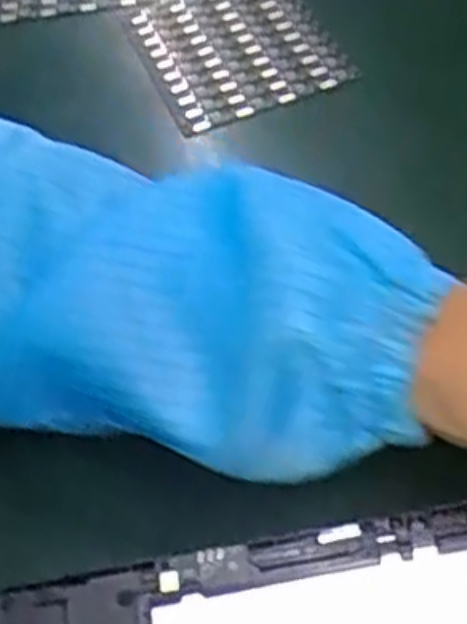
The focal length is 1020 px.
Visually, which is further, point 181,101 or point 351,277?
point 181,101

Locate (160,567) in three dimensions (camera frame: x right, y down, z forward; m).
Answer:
(-0.021, 0.072, 0.285)

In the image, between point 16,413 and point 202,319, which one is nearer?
point 202,319

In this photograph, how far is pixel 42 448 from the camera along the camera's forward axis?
35.6 centimetres

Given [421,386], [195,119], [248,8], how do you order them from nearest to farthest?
1. [421,386]
2. [195,119]
3. [248,8]

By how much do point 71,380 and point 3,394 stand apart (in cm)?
3.0

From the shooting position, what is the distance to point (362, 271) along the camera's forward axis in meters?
0.29

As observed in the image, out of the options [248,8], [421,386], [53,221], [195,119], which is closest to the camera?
[421,386]

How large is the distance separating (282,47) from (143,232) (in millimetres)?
209

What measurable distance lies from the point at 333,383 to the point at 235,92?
8.63 inches

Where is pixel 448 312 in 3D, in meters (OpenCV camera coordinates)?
(0.058, 0.000, 0.274)

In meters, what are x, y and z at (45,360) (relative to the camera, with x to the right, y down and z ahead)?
(-0.056, 0.015, 0.307)

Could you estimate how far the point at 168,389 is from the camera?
290mm

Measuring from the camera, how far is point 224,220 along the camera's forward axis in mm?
304

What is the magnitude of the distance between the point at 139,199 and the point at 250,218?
1.48 inches

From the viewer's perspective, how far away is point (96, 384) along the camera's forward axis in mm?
299

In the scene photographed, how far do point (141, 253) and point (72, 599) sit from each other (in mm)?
101

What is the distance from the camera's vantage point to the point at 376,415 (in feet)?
0.94

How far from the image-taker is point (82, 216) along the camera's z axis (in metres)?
0.31

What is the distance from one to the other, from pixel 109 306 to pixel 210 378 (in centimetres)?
3.9

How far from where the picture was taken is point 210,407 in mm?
286

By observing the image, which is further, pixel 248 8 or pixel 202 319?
pixel 248 8

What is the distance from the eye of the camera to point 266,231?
0.29m
